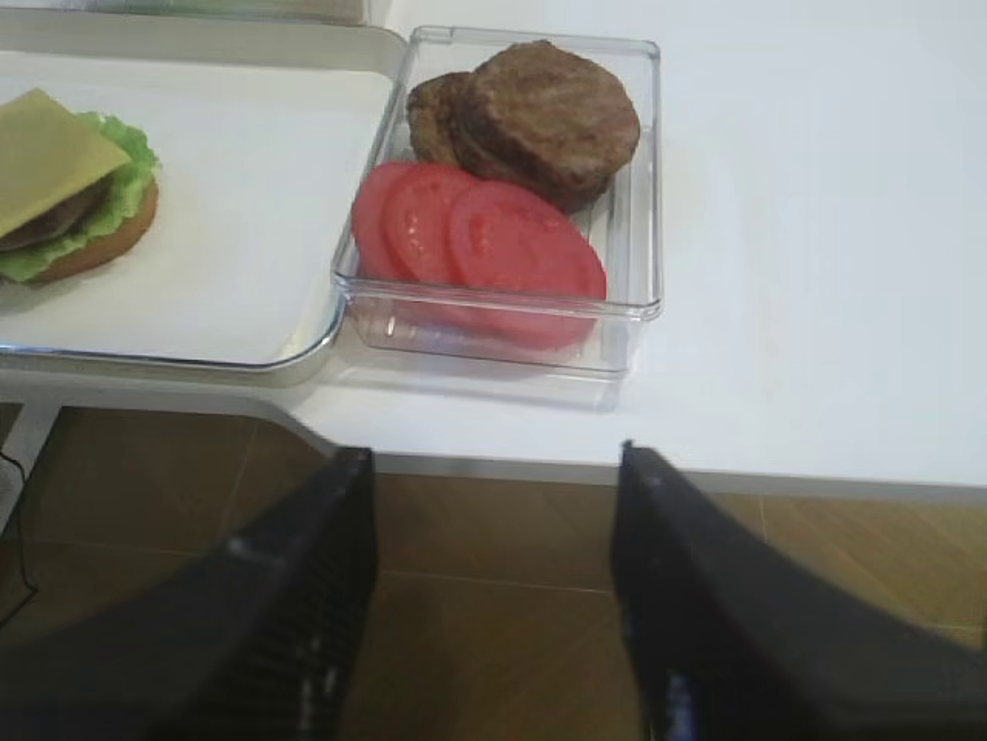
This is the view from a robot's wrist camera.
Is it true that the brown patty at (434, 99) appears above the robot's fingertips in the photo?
yes
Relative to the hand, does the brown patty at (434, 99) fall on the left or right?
left
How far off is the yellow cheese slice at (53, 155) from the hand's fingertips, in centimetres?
33.3 centimetres
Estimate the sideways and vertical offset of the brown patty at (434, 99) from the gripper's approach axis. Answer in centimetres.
3.1 centimetres left; 4.9 centimetres up
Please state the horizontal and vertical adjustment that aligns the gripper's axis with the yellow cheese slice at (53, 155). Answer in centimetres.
20.4 centimetres left; 2.7 centimetres up
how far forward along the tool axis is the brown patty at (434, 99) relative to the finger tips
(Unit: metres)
0.310 metres
